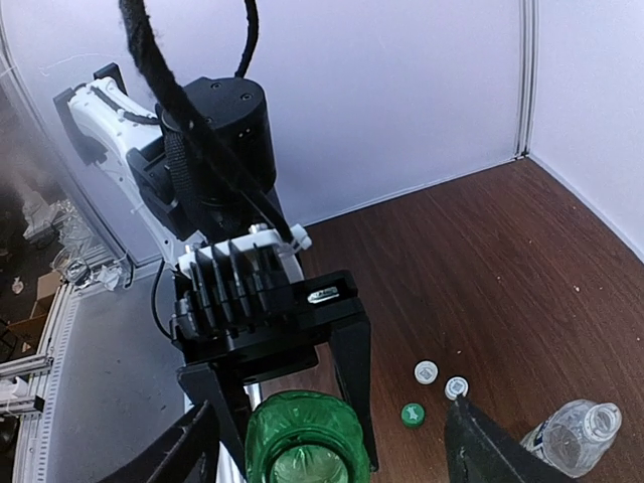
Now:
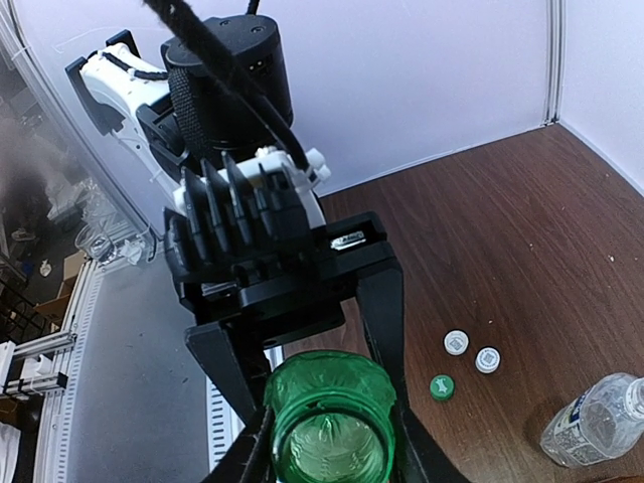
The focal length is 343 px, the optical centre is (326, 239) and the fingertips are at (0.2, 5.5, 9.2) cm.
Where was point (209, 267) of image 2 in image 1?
[216, 331]
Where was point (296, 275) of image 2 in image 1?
[278, 328]
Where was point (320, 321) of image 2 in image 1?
[296, 362]
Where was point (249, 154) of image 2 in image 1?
[236, 214]
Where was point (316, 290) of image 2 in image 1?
[294, 338]
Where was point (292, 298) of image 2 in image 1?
[273, 344]
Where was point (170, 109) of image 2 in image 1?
[160, 157]
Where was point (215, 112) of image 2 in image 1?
[208, 175]
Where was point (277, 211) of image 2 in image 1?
[270, 290]
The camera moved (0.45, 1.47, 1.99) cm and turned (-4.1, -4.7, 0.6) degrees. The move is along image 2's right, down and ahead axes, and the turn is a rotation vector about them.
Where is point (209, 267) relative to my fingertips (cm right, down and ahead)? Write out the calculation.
Same point in image 1: (216, 331)
Lens distortion: too large to triangulate
Depth by eye ~ 7.5 cm
Right of the camera = (x - centre x) * depth / focal length = (209 - 326) * 7.5 / 343 = -2.6 cm
Down from the camera = (y - centre y) * depth / focal length = (267 - 239) * 7.5 / 343 = 0.6 cm
From the fingertips = (right, down, depth) - fingertips = (-2.6, 0.6, 7.5) - (0.2, 5.5, 9.2) = (-2.8, -4.9, -1.7) cm
Is that point where the fingertips would close? no
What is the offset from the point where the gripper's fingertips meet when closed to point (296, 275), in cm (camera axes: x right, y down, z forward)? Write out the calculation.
Same point in image 1: (278, 328)
Lens distortion: too large to triangulate
Depth by eye ~ 14.1 cm
Right of the camera = (x - centre x) * depth / focal length = (296 - 326) * 14.1 / 343 = -1.2 cm
Down from the camera = (y - centre y) * depth / focal length = (275 - 239) * 14.1 / 343 = 1.5 cm
From the fingertips = (right, down, depth) - fingertips = (-1.2, 1.5, 14.1) - (0.2, 5.5, 9.2) = (-1.4, -4.0, 4.9) cm
Is that point where the fingertips would close? no
